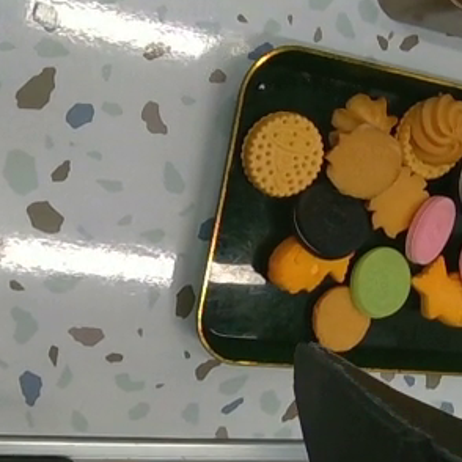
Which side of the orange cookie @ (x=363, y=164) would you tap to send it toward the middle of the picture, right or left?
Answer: Right
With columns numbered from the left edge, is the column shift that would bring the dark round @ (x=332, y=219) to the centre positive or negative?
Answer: Negative
